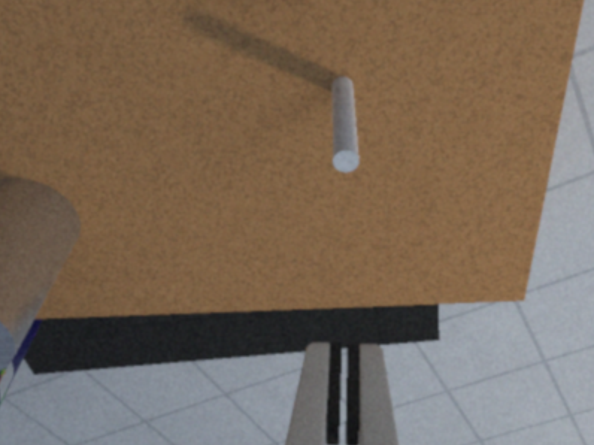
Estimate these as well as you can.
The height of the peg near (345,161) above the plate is 41 millimetres.
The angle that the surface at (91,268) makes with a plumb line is 90 degrees.
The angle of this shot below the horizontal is 51 degrees.
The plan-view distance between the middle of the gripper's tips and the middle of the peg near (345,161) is 9 millimetres.
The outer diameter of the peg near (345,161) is 6 millimetres.
